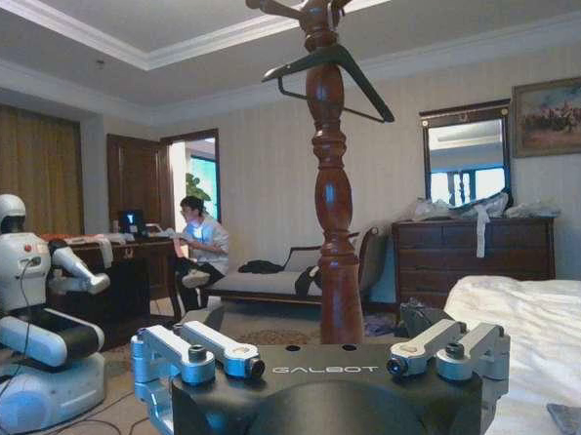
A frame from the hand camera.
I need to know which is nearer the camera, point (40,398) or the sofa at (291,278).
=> point (40,398)
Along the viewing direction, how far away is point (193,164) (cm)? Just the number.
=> 511.4
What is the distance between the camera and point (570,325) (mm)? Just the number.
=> 960
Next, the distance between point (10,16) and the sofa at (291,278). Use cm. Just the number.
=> 298.9
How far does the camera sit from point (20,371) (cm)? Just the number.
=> 181.6
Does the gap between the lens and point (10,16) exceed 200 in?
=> No
